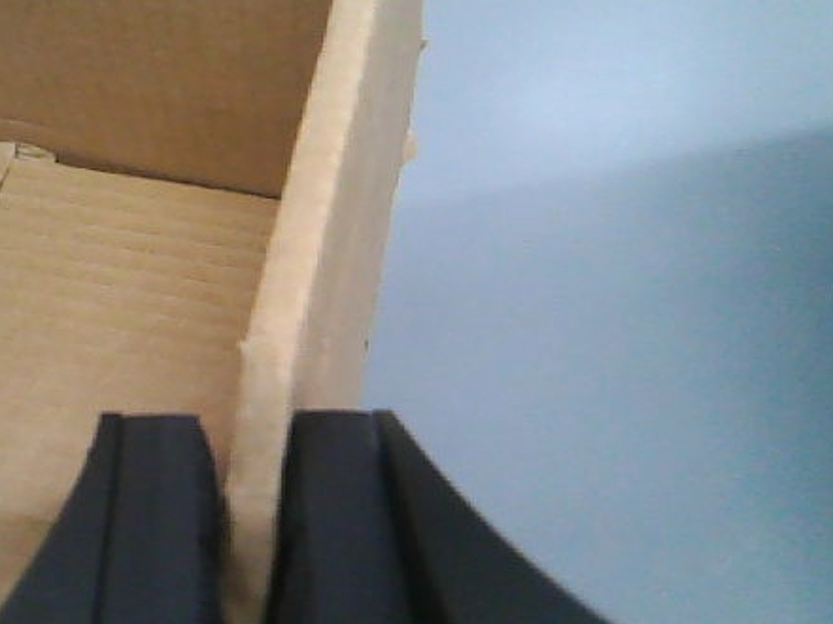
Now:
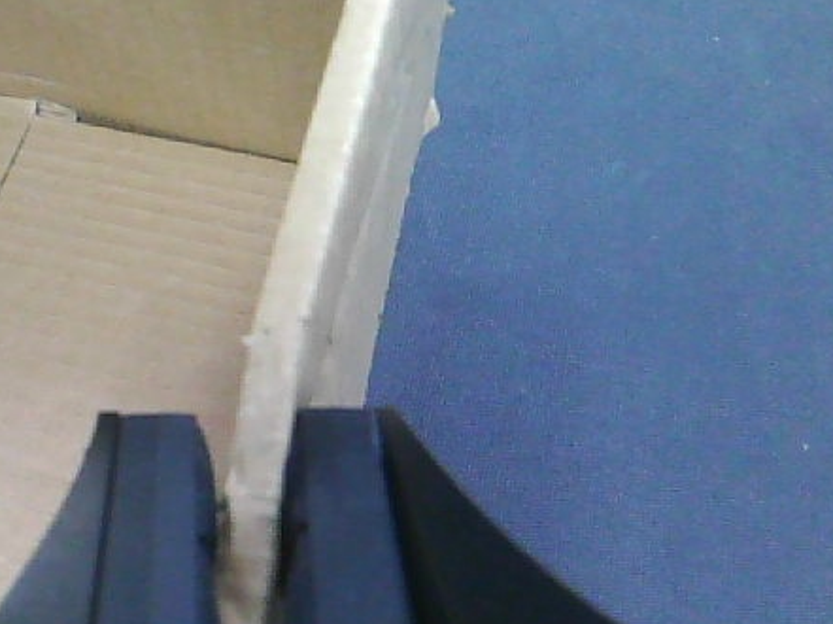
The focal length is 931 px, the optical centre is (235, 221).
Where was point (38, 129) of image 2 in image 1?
[17, 172]
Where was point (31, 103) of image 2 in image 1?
[9, 146]
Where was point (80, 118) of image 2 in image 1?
[59, 159]
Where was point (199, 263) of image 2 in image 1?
[183, 303]
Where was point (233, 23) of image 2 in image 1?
[214, 62]
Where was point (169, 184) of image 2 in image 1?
[151, 223]
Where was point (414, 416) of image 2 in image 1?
hidden
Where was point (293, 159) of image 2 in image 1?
[276, 196]
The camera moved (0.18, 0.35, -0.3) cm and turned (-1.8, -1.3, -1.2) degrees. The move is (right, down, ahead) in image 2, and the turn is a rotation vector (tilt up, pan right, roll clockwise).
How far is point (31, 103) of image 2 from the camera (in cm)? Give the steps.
In image 1: (9, 146)
Lens distortion: small
With the camera's turn undone = (9, 146) rotated by (1.8, 1.3, 1.2) degrees = (33, 112)
Shift in y = 112 - 103 = 9 px, too small to triangulate
Depth by eye: about 36.2 cm
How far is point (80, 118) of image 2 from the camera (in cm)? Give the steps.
In image 1: (59, 159)
Lens distortion: small
With the camera's turn undone = (59, 159) rotated by (1.8, 1.3, 1.2) degrees = (82, 126)
Shift in y = 126 - 118 = 8 px, too small to triangulate
Depth by eye: about 36.0 cm
